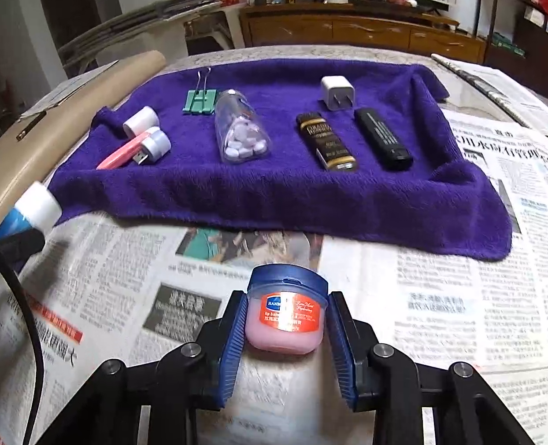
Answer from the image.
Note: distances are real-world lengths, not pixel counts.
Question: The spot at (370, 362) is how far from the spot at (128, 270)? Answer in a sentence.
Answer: A string stretched from the spot at (128, 270) to the spot at (370, 362) would measure 15.4cm.

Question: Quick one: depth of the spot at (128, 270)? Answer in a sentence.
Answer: Along the camera's viewing axis, the spot at (128, 270) is 15.9cm out.

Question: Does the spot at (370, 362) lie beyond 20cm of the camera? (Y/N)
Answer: N

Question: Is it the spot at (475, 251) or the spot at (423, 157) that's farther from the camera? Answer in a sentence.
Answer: Comparing the spot at (423, 157) and the spot at (475, 251), the more distant object is the spot at (423, 157).

